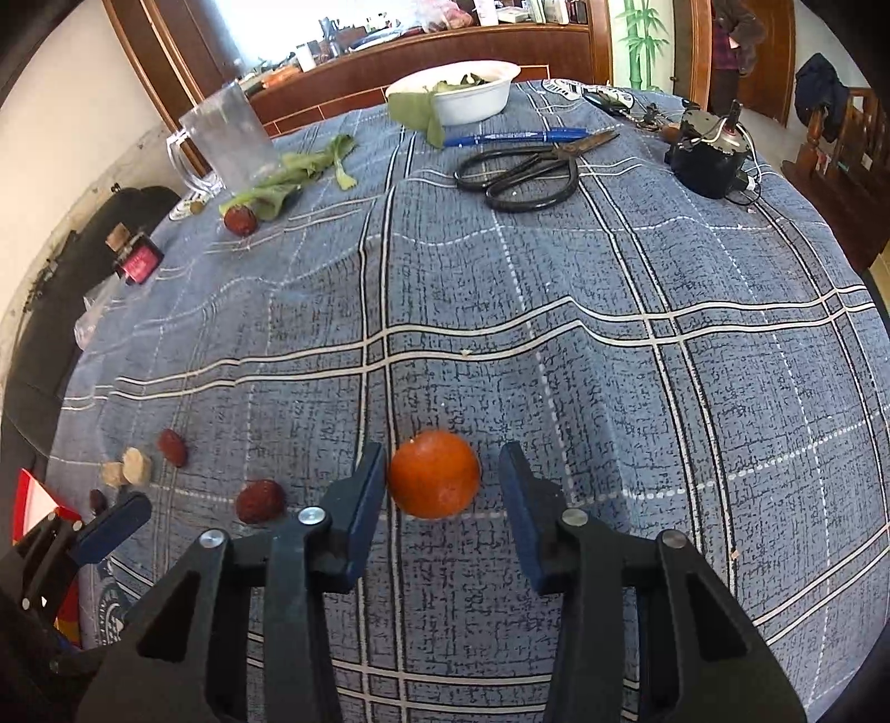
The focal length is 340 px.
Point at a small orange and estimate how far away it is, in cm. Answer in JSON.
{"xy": [434, 473], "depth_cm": 10.9}
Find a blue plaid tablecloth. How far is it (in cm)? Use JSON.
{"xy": [612, 361], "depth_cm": 14.0}
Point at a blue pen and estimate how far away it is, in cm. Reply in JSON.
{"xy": [518, 137], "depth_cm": 25.2}
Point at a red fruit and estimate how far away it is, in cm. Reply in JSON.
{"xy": [240, 219], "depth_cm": 27.2}
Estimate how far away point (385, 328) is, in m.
0.17
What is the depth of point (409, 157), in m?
0.28
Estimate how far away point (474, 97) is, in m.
0.26
